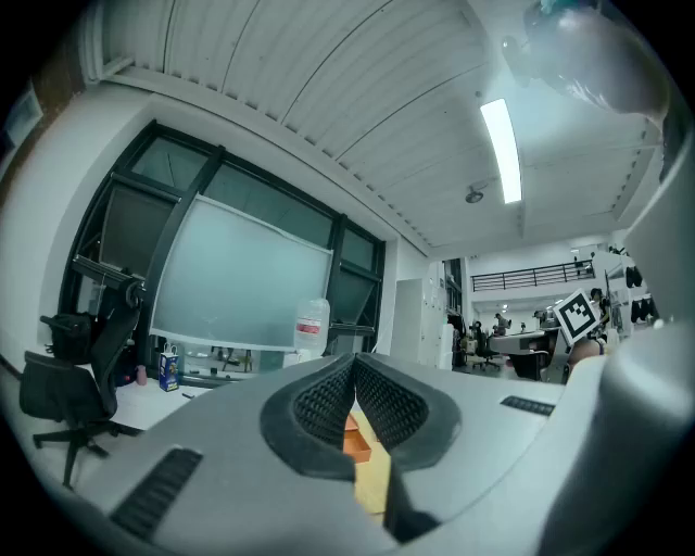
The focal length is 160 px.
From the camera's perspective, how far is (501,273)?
19.132ft

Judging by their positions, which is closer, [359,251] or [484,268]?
[359,251]

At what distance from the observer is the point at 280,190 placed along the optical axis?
1718mm

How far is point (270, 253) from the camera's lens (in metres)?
1.57

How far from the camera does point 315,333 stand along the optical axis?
3.821ft

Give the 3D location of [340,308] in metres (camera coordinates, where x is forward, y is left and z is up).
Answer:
(2.263, 0.127, -0.453)

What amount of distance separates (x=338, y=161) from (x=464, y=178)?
4.982 feet

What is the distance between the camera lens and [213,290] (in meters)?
1.18

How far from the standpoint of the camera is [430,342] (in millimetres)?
2066

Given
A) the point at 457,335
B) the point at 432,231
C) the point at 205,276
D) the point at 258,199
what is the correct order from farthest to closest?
1. the point at 457,335
2. the point at 432,231
3. the point at 258,199
4. the point at 205,276

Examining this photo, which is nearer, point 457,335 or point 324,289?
point 324,289

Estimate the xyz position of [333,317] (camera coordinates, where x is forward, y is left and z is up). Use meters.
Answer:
(2.213, 0.214, -0.566)

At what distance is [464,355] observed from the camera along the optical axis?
142.14 inches

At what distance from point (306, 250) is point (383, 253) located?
1.38 meters

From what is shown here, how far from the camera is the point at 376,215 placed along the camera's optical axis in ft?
7.30

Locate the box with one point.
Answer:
[357, 440]

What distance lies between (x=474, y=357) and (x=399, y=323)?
384.3 cm

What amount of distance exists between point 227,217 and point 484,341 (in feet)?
18.08
